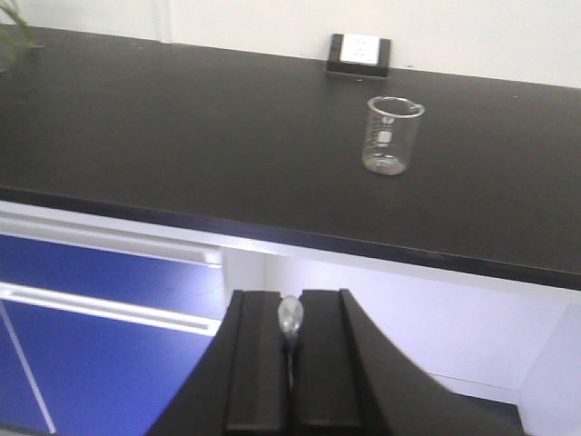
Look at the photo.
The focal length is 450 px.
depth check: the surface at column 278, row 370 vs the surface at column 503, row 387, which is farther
The surface at column 503, row 387, it's more distant.

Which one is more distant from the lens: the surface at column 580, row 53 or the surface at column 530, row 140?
The surface at column 580, row 53 is the more distant one.

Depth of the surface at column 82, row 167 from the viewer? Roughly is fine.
The camera is 63 cm from the surface at column 82, row 167.

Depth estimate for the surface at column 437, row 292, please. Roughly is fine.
I'd say 107 cm.

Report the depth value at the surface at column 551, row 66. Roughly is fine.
It's 109 cm away.

